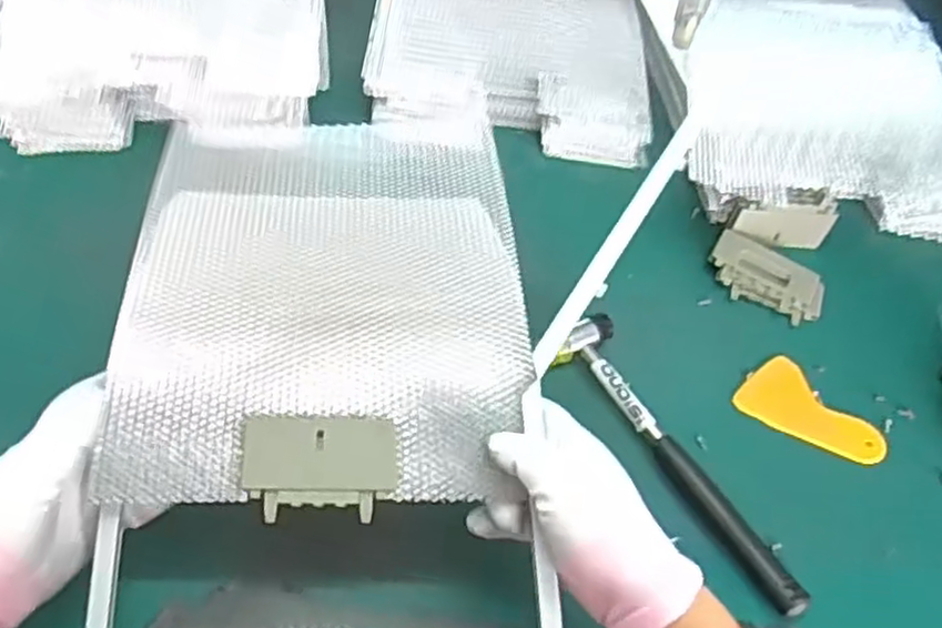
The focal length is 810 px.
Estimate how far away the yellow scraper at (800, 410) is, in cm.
60.8
